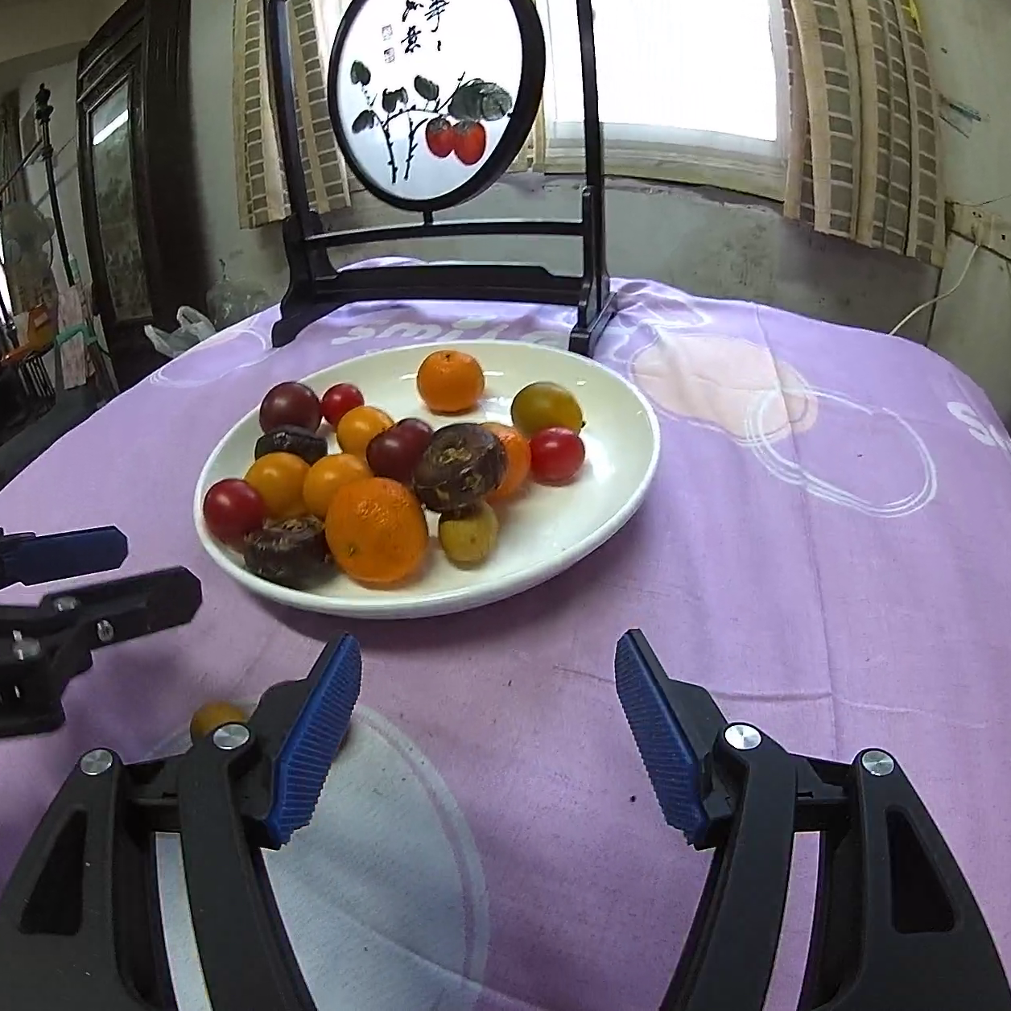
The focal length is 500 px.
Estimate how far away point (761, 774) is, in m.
0.063
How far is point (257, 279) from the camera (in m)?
1.315
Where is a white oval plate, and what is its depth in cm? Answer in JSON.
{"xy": [551, 529], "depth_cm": 23.4}
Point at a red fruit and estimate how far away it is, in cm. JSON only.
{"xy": [471, 137], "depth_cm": 34.5}
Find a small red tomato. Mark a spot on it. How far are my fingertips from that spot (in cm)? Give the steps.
Where the fingertips would meet: pixel (493, 649), depth: about 12.9 cm
Small red tomato: pixel (556, 449), depth: about 24.7 cm
Ahead = object depth - fingertip depth = 24.7 - 12.9 = 11.8 cm
Right of the fingertips: about 3.3 cm
Down from the fingertips: about -6.8 cm
Straight-line distance = sqrt(ahead^2 + right^2 + down^2) = sqrt(11.8^2 + 3.3^2 + (-6.8)^2) = 14.0 cm
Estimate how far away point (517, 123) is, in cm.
30.9
